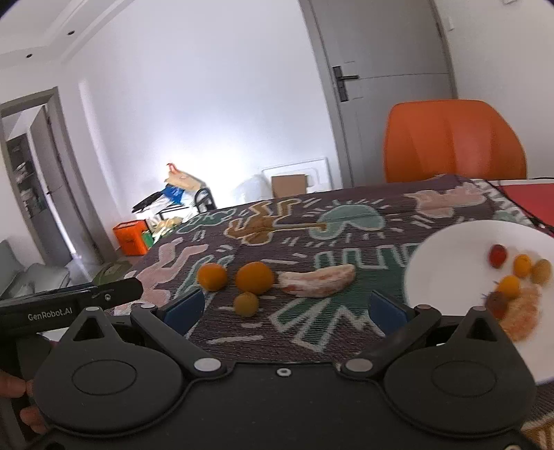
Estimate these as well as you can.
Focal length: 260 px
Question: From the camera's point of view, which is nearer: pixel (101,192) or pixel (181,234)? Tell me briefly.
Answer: Weighing pixel (101,192) against pixel (181,234) for camera distance, the nearer is pixel (181,234).

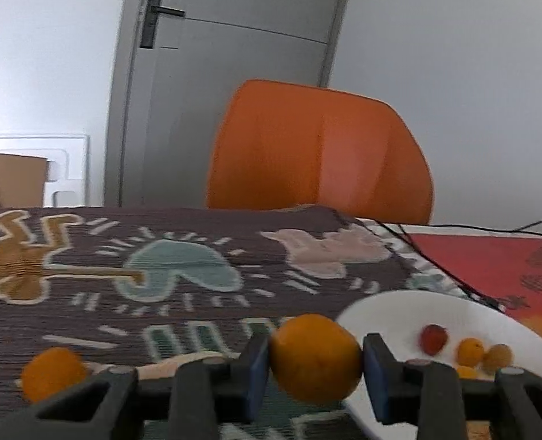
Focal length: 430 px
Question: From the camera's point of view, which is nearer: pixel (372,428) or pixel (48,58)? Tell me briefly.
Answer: Weighing pixel (372,428) against pixel (48,58) for camera distance, the nearer is pixel (372,428).

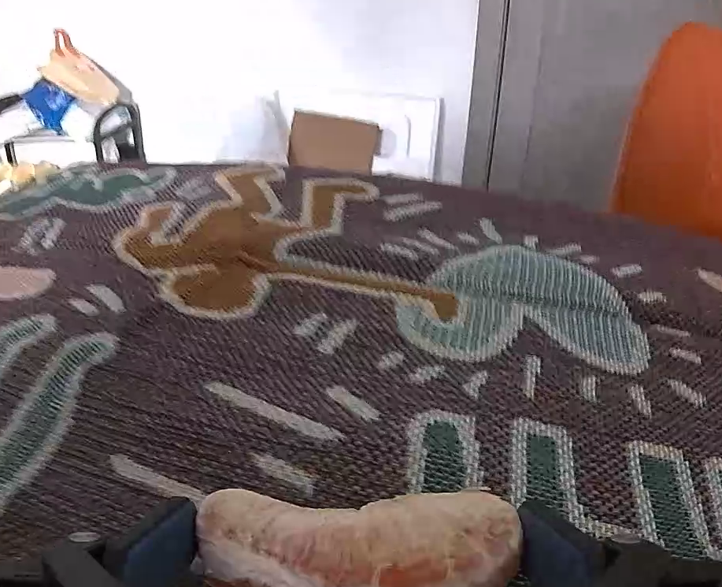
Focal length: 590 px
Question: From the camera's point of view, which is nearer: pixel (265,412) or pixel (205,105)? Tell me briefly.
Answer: Weighing pixel (265,412) against pixel (205,105) for camera distance, the nearer is pixel (265,412).

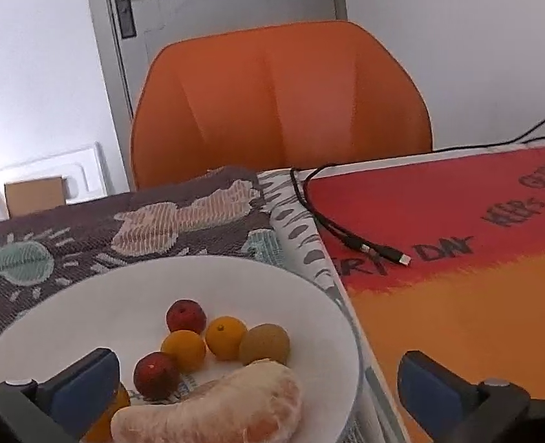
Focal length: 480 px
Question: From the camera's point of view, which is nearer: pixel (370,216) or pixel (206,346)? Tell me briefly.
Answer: Weighing pixel (370,216) against pixel (206,346) for camera distance, the nearer is pixel (206,346).

